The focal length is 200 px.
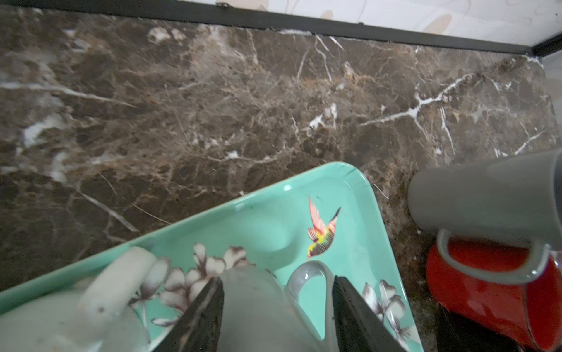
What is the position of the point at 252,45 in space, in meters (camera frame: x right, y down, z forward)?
(-0.026, -0.120, 0.194)

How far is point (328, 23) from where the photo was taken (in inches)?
9.88

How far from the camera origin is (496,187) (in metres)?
0.173

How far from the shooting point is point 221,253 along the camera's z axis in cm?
16.0

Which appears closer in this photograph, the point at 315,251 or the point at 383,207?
the point at 315,251

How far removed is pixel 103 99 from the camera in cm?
14.5

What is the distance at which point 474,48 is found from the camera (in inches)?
14.71

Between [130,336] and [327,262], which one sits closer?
[130,336]

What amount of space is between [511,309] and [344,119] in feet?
0.727

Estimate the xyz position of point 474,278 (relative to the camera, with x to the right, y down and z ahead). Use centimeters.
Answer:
(19.9, 9.7, 19.9)

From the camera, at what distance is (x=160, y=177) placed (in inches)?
6.03

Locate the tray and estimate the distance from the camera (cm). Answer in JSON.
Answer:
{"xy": [258, 219], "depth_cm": 17.4}

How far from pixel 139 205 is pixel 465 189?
293mm

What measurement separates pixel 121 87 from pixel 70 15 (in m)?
0.057

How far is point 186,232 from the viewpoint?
150mm

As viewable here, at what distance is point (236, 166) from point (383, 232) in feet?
0.534

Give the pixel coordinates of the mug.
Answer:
(252, 304)

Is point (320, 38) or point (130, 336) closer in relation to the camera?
point (130, 336)

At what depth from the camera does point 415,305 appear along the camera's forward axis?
23.8 centimetres
